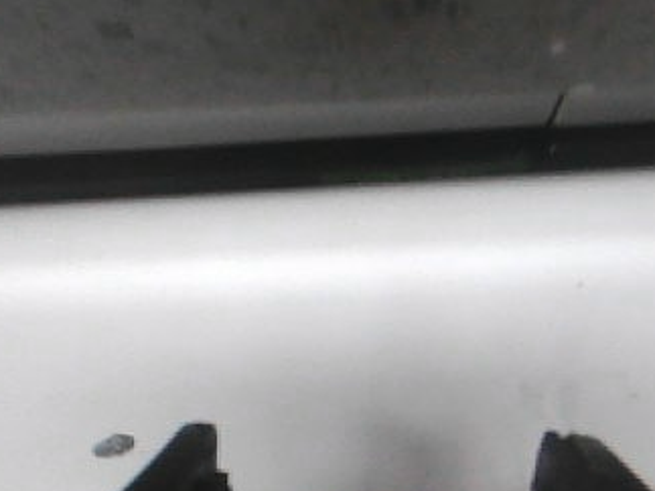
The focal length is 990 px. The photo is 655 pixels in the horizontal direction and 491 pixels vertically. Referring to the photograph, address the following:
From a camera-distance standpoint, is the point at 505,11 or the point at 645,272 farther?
the point at 645,272

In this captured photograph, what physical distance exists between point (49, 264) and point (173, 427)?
43mm

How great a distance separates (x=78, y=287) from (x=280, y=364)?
0.045 meters

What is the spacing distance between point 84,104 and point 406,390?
3.38 inches

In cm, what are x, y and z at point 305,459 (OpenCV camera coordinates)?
(-0.4, 4.3, 19.7)

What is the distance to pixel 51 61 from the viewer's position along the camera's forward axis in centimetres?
14.0

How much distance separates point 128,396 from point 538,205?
0.306 ft

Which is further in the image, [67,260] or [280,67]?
[67,260]

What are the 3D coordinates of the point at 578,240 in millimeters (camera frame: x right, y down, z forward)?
(53, -1, 206)

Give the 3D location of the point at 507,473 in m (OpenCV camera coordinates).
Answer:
(0.036, 0.045, 0.195)

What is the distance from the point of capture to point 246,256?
208mm

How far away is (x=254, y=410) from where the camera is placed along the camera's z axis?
200 millimetres

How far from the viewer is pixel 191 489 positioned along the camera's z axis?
10.6 cm

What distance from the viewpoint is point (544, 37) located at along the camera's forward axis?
0.137 metres

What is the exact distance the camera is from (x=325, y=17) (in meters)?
0.131

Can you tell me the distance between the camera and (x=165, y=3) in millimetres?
126

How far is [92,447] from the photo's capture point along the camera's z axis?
0.199 m

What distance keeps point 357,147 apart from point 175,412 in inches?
2.63

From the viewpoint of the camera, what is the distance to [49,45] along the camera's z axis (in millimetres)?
136

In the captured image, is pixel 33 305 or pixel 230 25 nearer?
pixel 230 25
